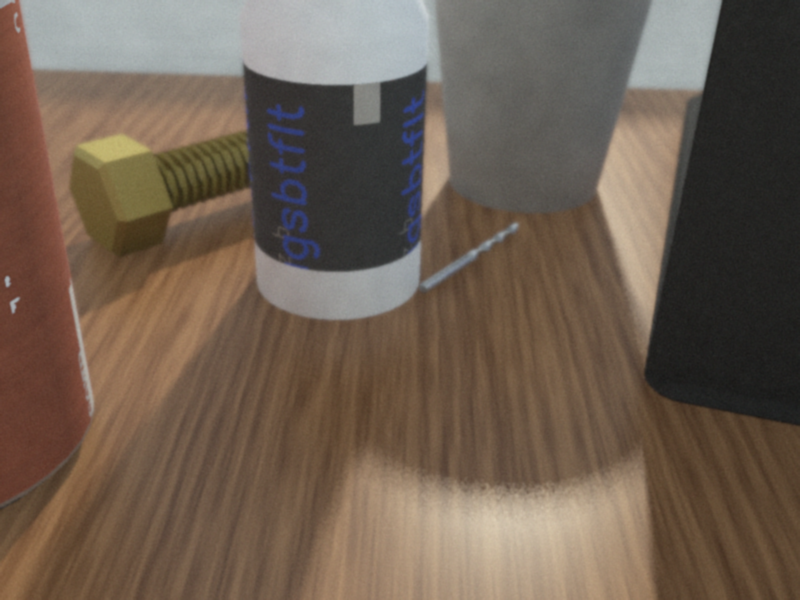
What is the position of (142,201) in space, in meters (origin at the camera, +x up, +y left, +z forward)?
(0.029, 0.076, 0.267)

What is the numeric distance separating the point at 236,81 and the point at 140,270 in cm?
19.0

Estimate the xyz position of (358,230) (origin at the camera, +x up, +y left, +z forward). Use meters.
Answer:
(0.018, 0.011, 0.236)

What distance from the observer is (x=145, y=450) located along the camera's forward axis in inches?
7.85

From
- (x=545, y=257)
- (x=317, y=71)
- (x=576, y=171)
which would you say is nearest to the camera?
(x=317, y=71)

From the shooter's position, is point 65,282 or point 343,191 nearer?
point 65,282

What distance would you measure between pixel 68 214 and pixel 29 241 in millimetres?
144

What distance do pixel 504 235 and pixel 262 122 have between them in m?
0.10

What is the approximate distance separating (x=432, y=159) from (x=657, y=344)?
6.62 inches

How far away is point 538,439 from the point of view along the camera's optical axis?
206 mm

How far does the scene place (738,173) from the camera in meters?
0.16

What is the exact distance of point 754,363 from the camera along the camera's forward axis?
0.655 feet

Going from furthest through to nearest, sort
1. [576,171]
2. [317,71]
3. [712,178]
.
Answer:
[576,171], [317,71], [712,178]

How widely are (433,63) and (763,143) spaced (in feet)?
1.70

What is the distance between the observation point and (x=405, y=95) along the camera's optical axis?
0.738 ft

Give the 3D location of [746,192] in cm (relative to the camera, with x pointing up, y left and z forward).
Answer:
(2.0, -6.3, 16.3)

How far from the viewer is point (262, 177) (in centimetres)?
23.6

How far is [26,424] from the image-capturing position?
0.577 feet

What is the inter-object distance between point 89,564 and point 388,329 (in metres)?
0.10

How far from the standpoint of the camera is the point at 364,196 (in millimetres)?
231

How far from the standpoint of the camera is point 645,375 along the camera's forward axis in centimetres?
21.5

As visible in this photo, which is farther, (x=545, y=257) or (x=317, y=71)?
(x=545, y=257)

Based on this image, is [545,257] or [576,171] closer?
[545,257]
